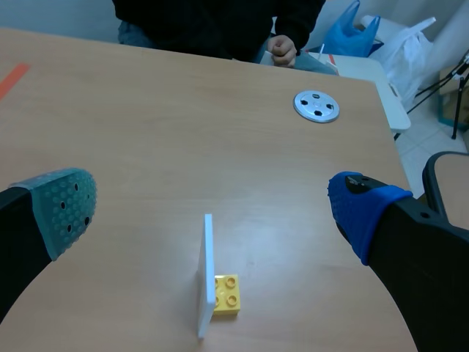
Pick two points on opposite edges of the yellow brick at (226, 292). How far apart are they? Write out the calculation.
Physical span ~ 3.6 cm
Edge pixels: (226, 275), (226, 314)
Apparent span = 314 - 275 = 39 px
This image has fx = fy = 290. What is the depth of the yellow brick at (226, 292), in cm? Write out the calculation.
Distance from the camera = focal length * physical span / apparent span = 290 * 3.6 / 39 = 26.8 cm
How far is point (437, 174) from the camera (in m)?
0.456
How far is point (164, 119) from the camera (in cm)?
42.3
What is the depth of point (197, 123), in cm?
42.6
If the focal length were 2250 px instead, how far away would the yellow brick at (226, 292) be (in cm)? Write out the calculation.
Distance from the camera = focal length * physical span / apparent span = 2250 * 3.6 / 39 = 207.7 cm
